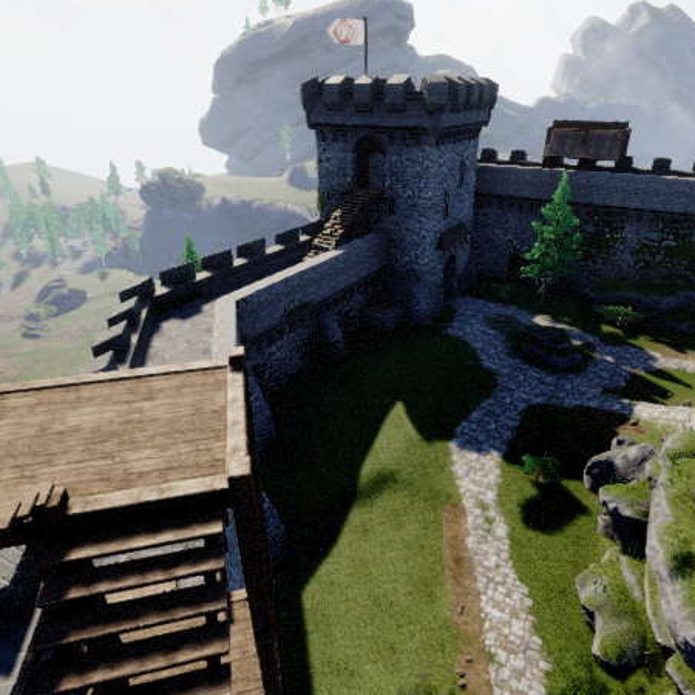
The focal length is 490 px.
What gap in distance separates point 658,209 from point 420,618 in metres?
37.3

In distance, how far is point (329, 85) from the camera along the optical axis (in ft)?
114

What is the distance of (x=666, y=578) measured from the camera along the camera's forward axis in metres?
13.7

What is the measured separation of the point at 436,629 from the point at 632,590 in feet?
22.5

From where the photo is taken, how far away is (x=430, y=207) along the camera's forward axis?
35.7 meters

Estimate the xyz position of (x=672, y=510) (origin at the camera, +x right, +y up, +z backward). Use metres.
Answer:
(10.30, -5.14, -15.27)

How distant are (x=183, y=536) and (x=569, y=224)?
37817 millimetres

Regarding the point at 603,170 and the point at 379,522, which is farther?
the point at 603,170

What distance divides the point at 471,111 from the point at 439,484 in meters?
28.2

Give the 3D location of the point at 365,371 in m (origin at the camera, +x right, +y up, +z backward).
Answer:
(1.23, -1.53, -32.54)

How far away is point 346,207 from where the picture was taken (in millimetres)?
35651

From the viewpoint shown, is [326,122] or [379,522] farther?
[326,122]

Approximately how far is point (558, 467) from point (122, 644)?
22188 mm

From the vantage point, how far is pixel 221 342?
2150cm

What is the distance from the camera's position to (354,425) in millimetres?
28181

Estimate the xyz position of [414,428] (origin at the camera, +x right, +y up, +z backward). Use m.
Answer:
(3.71, -4.38, -26.86)

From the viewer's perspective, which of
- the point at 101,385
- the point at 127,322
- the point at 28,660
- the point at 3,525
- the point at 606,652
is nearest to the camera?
the point at 3,525

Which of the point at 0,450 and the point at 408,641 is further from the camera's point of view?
the point at 408,641

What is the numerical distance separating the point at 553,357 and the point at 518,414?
21.3 feet

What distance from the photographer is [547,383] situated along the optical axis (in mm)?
29546

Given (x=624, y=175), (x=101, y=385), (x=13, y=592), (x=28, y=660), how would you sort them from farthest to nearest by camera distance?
(x=624, y=175) → (x=13, y=592) → (x=101, y=385) → (x=28, y=660)

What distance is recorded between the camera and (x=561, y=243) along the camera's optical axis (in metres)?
37.2

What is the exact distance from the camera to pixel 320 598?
66.0ft
